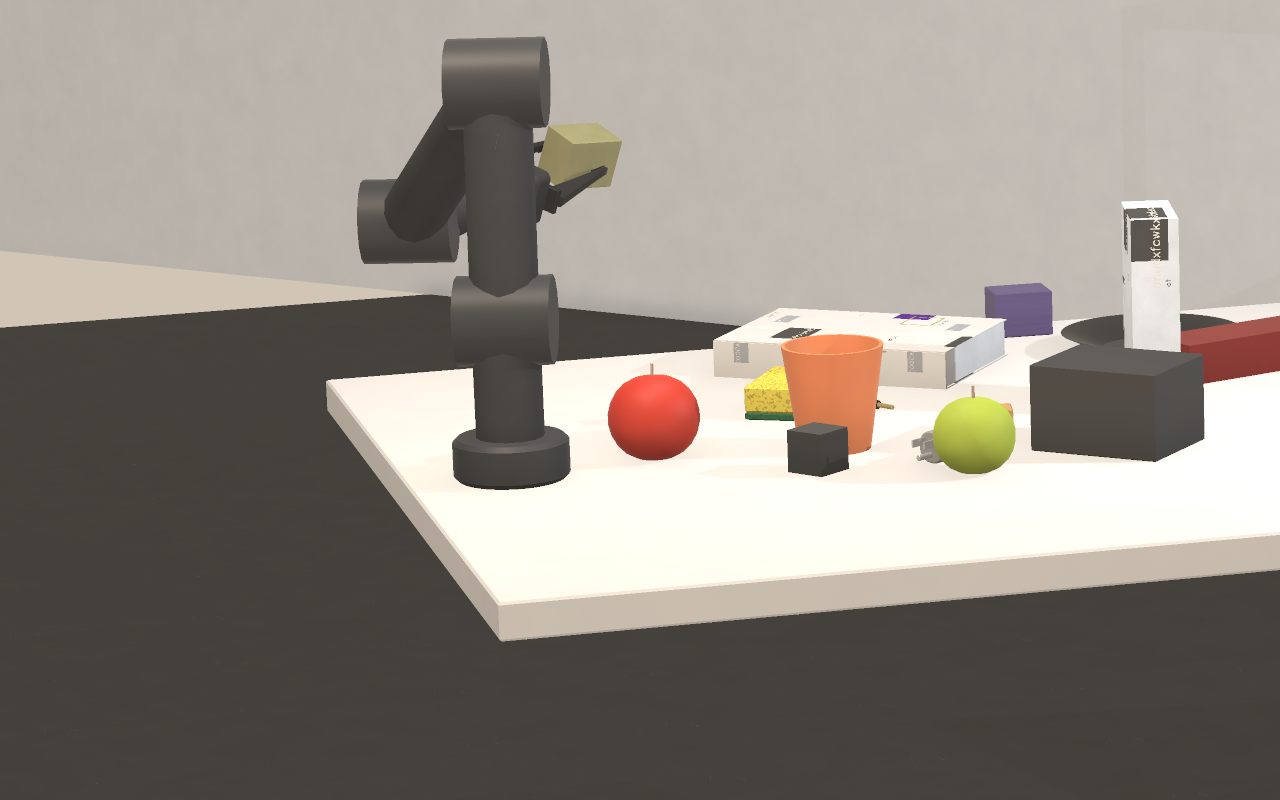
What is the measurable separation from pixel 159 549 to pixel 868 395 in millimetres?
3124

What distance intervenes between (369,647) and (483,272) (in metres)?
2.54

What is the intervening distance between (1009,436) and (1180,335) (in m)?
0.41

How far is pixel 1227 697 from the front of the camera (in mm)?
6181

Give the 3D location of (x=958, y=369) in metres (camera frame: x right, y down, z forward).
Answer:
(0.279, -0.027, 4.434)

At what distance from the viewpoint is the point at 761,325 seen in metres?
4.55

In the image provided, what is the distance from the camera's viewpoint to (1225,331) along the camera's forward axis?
442.5 centimetres

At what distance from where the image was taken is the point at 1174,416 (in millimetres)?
4120

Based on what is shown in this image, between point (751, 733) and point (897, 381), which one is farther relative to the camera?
point (751, 733)

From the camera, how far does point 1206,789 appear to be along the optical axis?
5.80 m

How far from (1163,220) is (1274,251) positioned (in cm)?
374.3

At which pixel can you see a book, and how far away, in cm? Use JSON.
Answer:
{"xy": [904, 337], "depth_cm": 446.7}

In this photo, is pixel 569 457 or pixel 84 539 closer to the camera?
pixel 569 457

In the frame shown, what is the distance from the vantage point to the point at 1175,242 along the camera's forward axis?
4233mm

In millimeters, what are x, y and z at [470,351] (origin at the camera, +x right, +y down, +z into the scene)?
(-137, -39, 4084)

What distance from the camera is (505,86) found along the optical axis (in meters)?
4.04

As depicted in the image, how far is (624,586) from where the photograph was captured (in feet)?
12.35

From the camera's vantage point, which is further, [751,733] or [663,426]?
[751,733]
